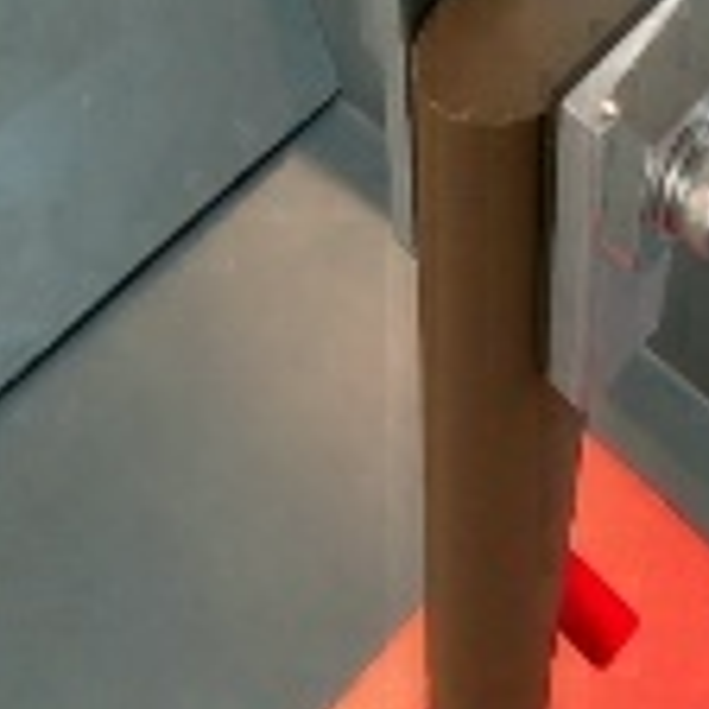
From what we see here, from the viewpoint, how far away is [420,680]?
1.183 ft

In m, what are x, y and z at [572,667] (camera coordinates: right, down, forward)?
(0.081, 0.087, 0.353)

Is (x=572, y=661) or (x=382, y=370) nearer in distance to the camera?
(x=572, y=661)

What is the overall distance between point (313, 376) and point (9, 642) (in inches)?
6.61

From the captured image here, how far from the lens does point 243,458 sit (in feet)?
1.59

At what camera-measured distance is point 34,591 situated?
0.46 m

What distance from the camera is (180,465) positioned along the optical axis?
0.49 metres

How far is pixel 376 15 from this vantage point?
132mm

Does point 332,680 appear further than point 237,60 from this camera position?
No

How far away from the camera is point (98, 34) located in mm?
547

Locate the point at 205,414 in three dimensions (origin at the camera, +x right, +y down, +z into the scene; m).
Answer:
(-0.072, 0.023, 0.502)

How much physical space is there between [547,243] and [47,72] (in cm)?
45.8

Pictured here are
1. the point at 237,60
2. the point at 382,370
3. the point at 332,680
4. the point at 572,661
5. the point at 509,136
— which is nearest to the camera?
the point at 509,136

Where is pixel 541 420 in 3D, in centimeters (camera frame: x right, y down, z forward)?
(2.8, 0.7, 14.4)

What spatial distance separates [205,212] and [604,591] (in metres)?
0.30

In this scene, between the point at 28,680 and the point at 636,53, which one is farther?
the point at 28,680

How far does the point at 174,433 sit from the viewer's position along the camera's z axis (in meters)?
0.50

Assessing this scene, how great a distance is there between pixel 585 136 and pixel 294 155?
0.49 metres

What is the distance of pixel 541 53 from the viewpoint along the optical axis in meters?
0.12

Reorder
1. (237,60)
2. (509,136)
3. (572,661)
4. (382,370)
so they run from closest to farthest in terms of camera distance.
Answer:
(509,136) < (572,661) < (382,370) < (237,60)

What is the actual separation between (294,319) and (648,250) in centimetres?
41.2

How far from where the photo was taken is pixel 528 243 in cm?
12.5

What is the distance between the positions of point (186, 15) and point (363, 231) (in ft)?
0.43
